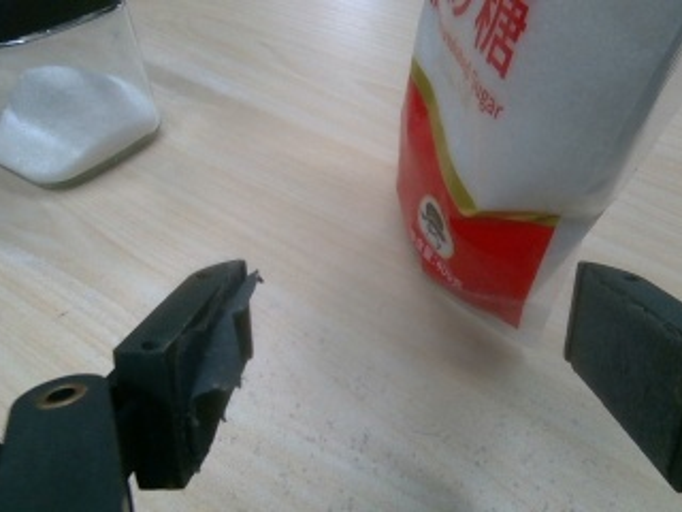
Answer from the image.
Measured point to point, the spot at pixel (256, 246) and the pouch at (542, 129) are 13.1cm apart.
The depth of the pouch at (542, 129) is 10.7cm.
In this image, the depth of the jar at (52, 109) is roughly 20.5cm.
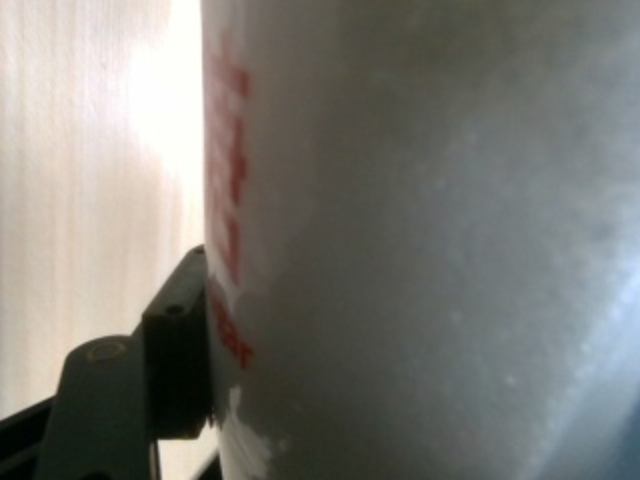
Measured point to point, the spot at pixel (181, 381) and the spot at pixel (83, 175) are 13.1cm apart.
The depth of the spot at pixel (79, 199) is 17.7cm.
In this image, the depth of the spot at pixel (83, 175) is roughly 17.6cm.
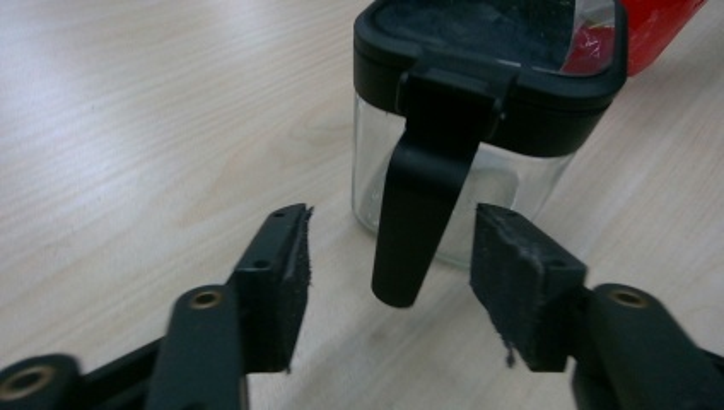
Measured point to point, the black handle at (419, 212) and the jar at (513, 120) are 3.8cm apart.
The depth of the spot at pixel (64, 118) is 20.5cm.
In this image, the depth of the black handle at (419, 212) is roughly 8.5cm.
